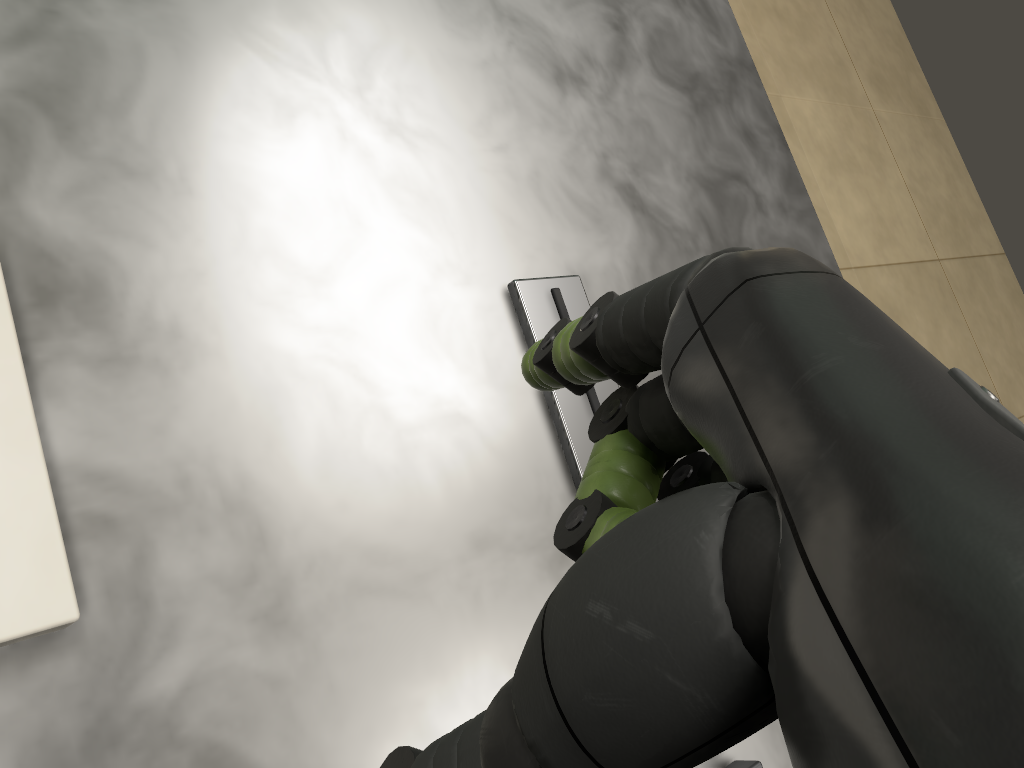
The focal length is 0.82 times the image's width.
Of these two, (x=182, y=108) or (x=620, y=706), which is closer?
(x=620, y=706)

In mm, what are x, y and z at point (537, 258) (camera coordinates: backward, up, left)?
(-472, 70, -14)

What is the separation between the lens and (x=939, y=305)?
2.83m

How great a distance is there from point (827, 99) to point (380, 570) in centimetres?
293.5

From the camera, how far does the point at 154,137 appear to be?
360mm

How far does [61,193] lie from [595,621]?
31.1 cm

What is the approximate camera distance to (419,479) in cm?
38.0

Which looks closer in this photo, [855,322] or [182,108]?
[855,322]

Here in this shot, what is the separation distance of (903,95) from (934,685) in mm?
3699

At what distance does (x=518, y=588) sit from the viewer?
39.1 cm

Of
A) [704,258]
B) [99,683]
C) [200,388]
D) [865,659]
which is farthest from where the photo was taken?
[200,388]

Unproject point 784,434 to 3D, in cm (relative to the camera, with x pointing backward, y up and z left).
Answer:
(-9.9, -0.6, -3.2)

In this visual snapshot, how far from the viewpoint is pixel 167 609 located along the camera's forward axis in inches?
11.87

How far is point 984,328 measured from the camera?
2974 millimetres

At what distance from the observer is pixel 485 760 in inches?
4.72

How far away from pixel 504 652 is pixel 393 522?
77mm

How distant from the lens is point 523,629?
385 millimetres

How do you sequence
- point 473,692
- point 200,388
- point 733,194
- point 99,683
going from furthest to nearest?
1. point 733,194
2. point 473,692
3. point 200,388
4. point 99,683

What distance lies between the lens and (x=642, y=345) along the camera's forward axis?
0.531 ft

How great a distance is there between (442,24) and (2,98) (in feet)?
0.81

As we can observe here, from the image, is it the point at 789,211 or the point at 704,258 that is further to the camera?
the point at 789,211

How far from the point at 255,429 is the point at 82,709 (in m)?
0.12

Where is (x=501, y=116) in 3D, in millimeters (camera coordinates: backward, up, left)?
(-495, 157, 6)
